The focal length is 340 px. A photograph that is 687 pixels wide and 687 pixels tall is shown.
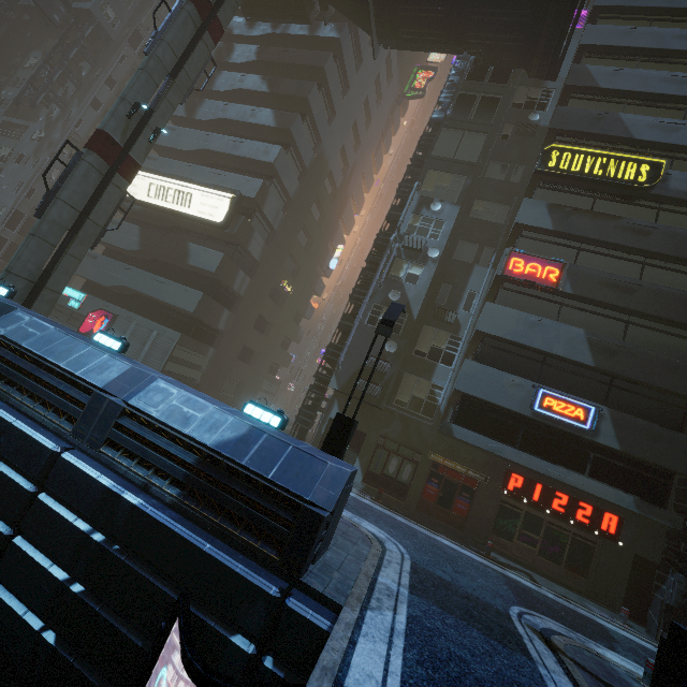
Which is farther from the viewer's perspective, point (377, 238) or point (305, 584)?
point (377, 238)

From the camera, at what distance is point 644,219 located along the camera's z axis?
16.2m

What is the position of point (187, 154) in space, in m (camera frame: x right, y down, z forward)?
(-12.27, -14.88, 26.98)

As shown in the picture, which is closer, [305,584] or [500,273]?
[305,584]

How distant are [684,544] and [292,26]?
133 ft

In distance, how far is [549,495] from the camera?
52.4 ft

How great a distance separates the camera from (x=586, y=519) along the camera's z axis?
50.6 feet

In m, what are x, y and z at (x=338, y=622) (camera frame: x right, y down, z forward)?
(-0.08, 4.49, 5.54)

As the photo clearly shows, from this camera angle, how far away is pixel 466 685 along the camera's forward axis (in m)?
5.39

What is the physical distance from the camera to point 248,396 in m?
32.3

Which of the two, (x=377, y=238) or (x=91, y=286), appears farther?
(x=91, y=286)

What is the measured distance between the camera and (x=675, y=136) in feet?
54.7

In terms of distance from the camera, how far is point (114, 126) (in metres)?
15.3

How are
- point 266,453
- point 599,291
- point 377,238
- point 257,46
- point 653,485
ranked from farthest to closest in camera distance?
point 257,46, point 377,238, point 599,291, point 653,485, point 266,453

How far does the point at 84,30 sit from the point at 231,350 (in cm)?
3788

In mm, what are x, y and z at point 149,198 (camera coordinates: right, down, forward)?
(-14401, -10811, 25531)

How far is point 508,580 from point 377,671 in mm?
10057

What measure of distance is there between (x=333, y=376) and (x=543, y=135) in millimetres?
20029

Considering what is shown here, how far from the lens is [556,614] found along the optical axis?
35.6 feet

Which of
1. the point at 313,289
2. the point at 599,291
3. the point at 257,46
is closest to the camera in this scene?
the point at 599,291

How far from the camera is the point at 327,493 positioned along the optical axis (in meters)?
7.08

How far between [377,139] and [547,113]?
21.4 meters

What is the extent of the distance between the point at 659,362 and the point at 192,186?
28.3m
